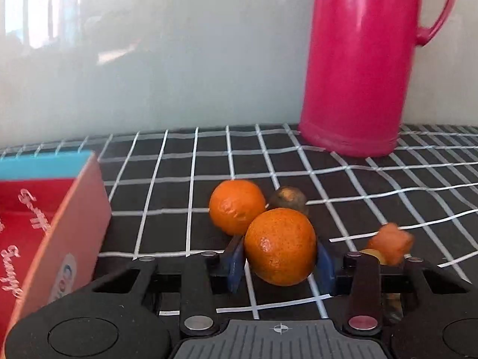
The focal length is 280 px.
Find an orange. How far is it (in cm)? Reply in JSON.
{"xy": [280, 241], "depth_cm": 12.4}
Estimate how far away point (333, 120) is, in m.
0.31
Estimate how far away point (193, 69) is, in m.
0.35
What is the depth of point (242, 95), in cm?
38.2
